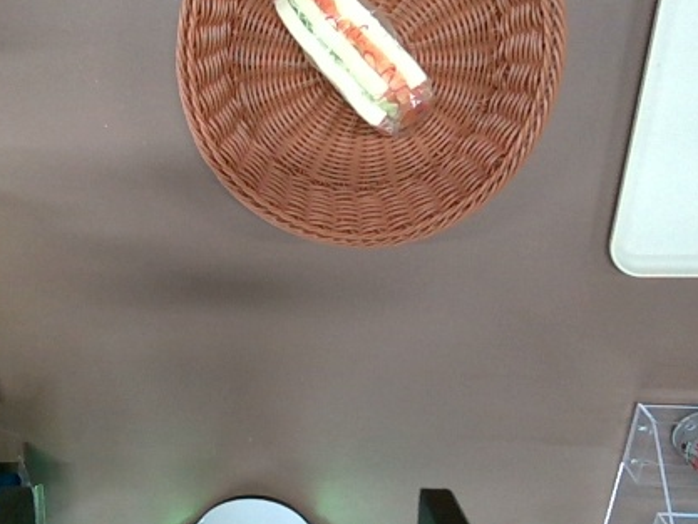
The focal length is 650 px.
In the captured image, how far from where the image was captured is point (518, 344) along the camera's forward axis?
2.170ft

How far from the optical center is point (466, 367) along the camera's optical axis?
2.199ft

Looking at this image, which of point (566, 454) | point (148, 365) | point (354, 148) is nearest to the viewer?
point (354, 148)

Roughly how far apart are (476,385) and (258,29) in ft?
1.327

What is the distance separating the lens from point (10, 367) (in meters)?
0.651

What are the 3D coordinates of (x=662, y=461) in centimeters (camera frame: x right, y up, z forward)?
(32.7, -21.0, 70.8)

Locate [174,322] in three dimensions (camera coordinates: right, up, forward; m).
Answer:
(-0.175, -0.061, 0.639)

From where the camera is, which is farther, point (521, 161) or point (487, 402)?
point (487, 402)

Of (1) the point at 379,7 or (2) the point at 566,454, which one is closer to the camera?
(1) the point at 379,7

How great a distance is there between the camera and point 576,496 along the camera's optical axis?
73.7 centimetres

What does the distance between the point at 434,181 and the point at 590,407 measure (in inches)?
12.05

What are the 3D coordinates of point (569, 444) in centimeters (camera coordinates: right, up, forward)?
(23.4, -19.5, 71.0)

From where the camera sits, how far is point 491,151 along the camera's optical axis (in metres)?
0.549

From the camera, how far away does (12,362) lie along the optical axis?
25.52 inches

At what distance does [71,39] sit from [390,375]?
435 millimetres

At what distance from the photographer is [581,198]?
1.995 ft

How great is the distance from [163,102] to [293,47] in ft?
0.409

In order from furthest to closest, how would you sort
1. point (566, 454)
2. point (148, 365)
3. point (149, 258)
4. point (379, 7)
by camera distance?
point (566, 454)
point (148, 365)
point (149, 258)
point (379, 7)

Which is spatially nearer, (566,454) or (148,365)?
(148,365)

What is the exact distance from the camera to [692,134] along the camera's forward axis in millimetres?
591

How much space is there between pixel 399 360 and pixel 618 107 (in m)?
0.302

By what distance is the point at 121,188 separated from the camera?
1.922 feet

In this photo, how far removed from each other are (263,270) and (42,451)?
34.0cm
